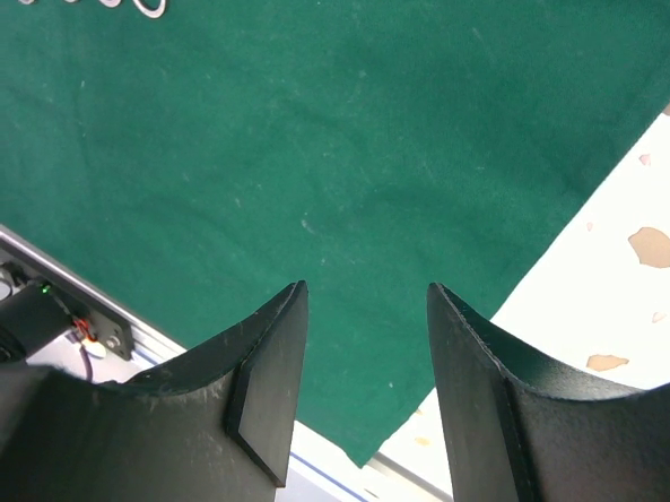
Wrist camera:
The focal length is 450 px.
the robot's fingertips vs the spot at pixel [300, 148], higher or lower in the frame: lower
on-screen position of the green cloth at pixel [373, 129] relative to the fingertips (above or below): above
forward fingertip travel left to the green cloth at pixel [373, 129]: 3.4 in
